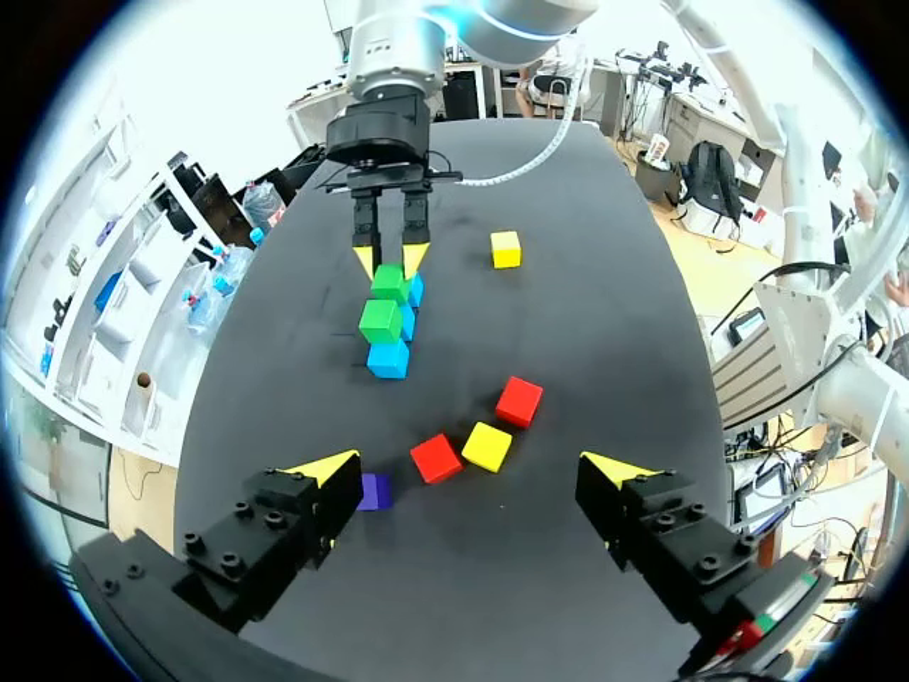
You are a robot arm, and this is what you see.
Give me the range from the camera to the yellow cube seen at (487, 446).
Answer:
The yellow cube seen at (487, 446) sits about 22.1 centimeters away.
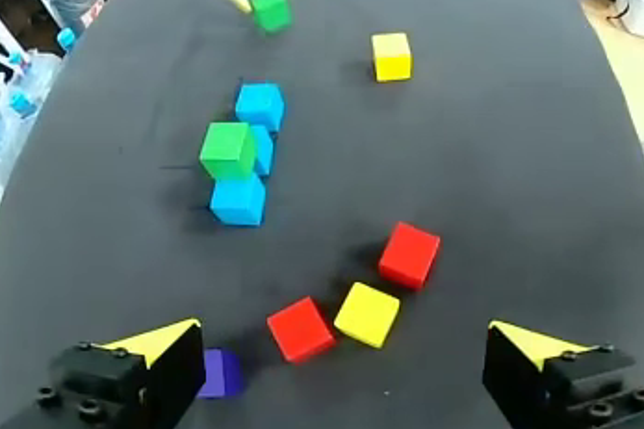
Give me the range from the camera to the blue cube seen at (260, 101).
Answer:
The blue cube seen at (260, 101) sits about 30.7 centimeters away.
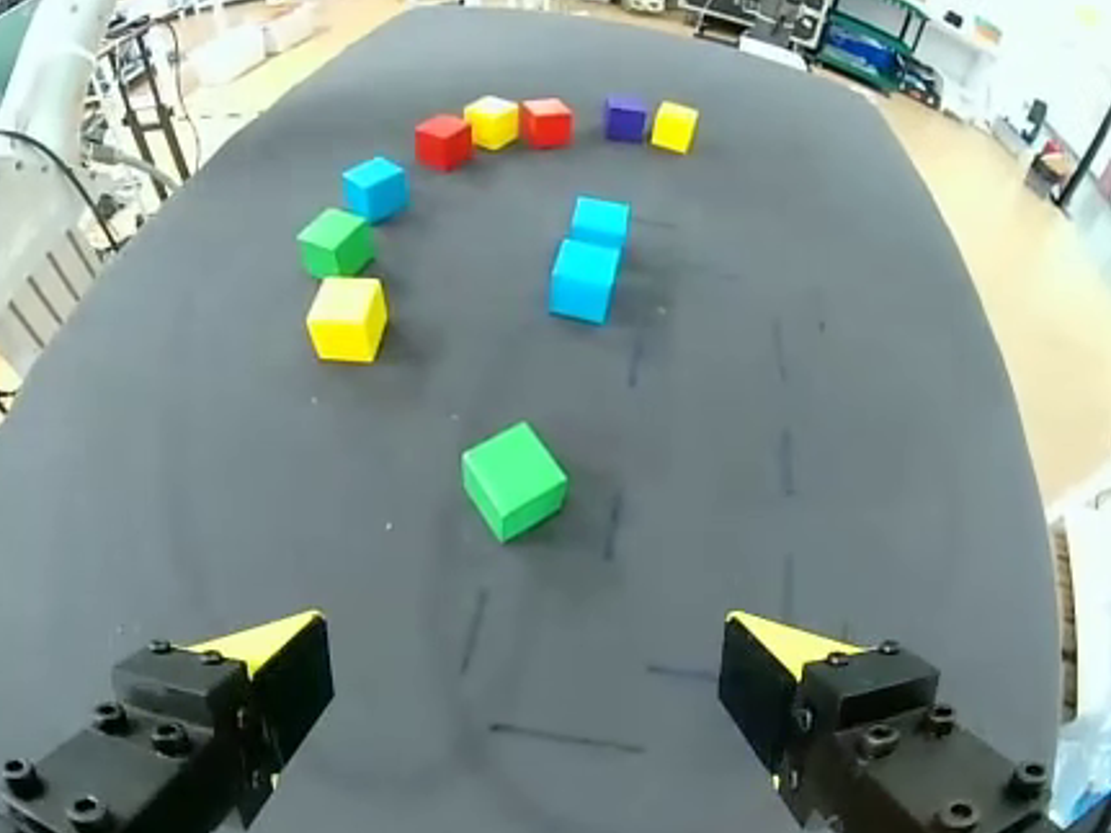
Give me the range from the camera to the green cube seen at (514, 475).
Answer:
The green cube seen at (514, 475) sits about 20.5 centimeters away.
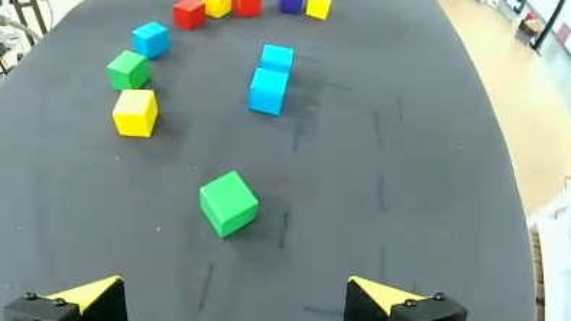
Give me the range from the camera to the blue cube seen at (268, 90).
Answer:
The blue cube seen at (268, 90) sits about 26.5 centimeters away.
